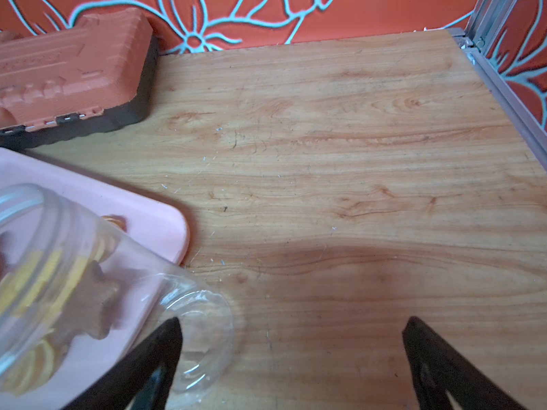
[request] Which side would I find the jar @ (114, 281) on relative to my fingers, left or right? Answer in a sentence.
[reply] From the hand's current position, the jar @ (114, 281) is to the left.
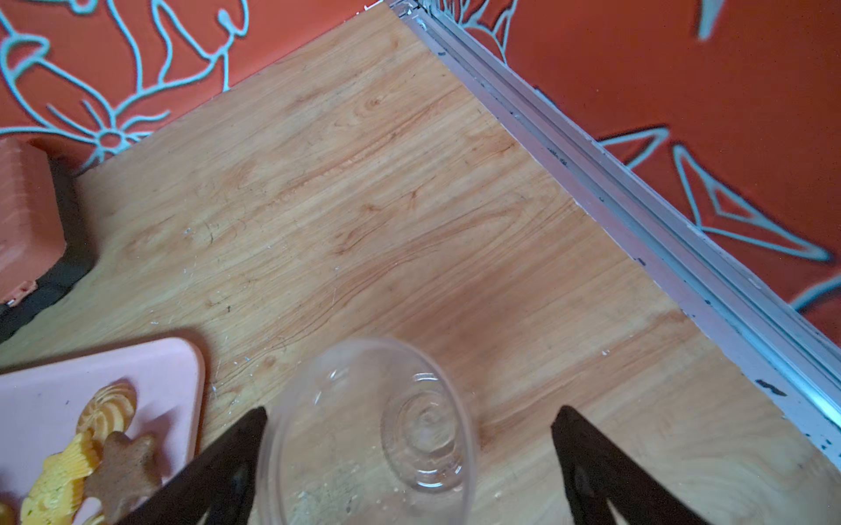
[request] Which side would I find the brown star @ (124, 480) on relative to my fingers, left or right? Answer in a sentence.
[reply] From the hand's current position, the brown star @ (124, 480) is to the left.
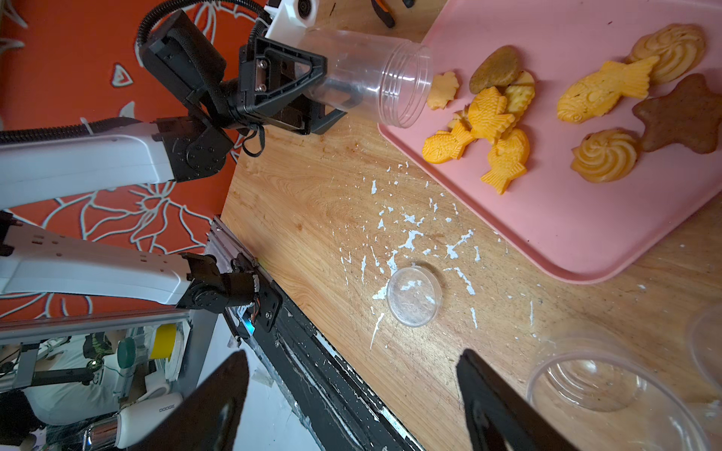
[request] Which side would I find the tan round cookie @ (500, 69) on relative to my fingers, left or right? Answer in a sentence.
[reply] From the hand's current position, the tan round cookie @ (500, 69) is to the right.
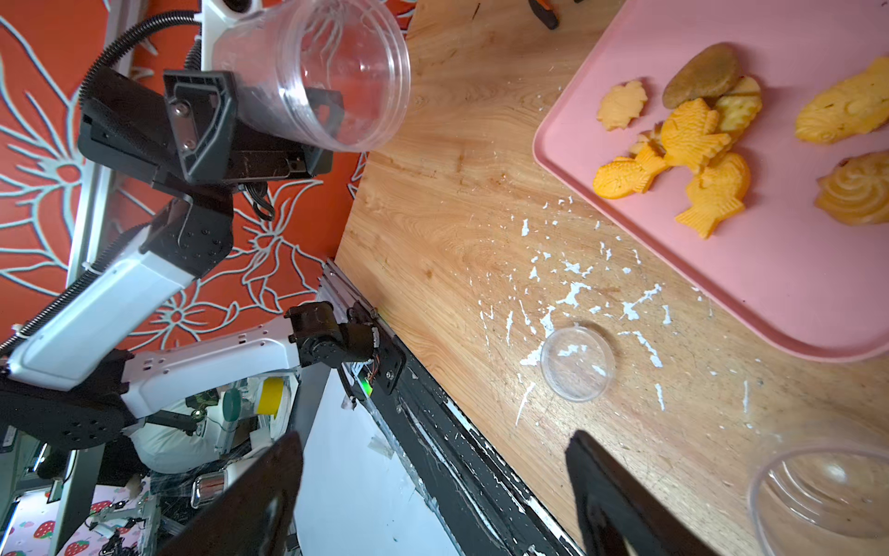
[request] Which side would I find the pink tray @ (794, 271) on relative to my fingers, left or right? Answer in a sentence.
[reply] From the hand's current position, the pink tray @ (794, 271) is to the right.
